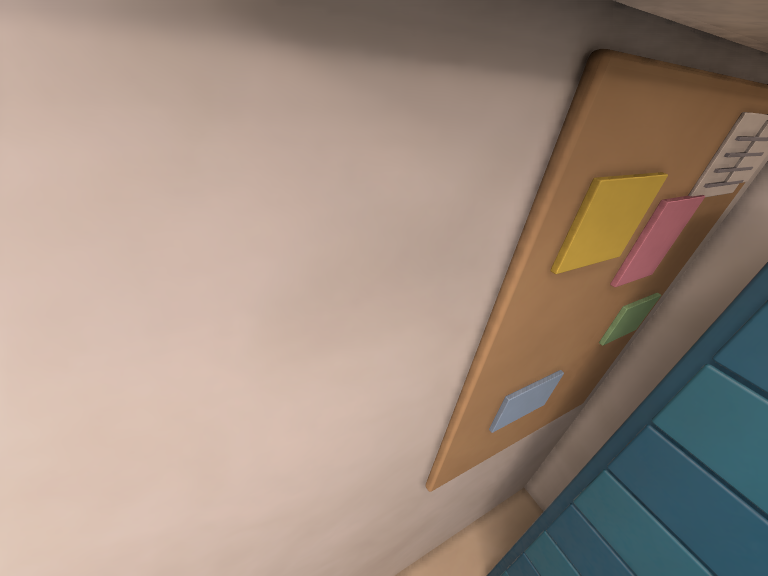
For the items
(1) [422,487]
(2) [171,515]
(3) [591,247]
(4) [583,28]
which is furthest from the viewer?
(1) [422,487]

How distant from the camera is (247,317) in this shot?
403 mm

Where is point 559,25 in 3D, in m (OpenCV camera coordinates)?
(0.204, -0.305, 0.387)

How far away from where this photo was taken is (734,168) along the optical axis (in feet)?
2.49

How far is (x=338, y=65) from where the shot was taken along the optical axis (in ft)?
0.99

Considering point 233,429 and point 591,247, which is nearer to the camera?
point 233,429

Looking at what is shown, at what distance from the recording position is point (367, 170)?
372 mm

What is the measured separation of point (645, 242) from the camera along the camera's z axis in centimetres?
75.1

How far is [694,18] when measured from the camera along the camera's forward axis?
40.0 centimetres

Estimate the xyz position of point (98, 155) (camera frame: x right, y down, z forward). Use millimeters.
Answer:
(-219, -102, 256)

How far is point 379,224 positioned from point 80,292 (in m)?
0.31

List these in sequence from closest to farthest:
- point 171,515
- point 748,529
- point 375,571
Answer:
point 171,515
point 748,529
point 375,571

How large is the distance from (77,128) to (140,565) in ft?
2.35

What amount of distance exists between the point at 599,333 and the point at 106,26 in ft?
3.90

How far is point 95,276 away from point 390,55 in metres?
0.34

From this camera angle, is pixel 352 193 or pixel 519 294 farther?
pixel 519 294

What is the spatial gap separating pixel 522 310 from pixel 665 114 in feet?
1.29

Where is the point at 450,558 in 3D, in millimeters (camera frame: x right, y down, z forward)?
(354, 1440, 1772)

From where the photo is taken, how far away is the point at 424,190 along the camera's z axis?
16.75 inches

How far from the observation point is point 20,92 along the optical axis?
8.65 inches

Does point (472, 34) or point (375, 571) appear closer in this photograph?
point (472, 34)

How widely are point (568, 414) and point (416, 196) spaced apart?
1576 mm

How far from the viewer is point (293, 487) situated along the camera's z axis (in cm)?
68.8
